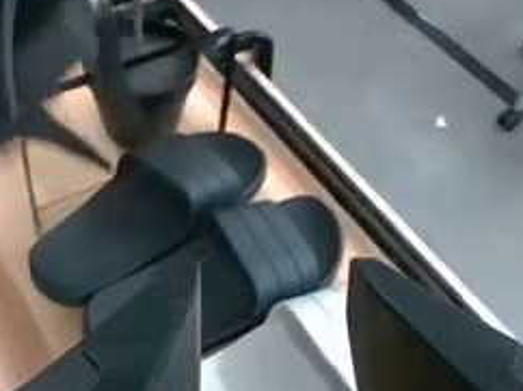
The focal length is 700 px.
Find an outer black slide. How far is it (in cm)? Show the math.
Pixel: (195, 173)
Edges: (33, 280), (243, 138)
Size in pixels = √((243 − 33)² + (280 − 138)²) = 254 px
Physical size ≈ 23.4 cm
Distance from the camera = focal length × physical size / size in pixels = 700 × 23.4 / 254 = 64.5 cm
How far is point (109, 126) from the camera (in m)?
0.74
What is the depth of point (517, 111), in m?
2.11
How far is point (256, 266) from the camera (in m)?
0.54
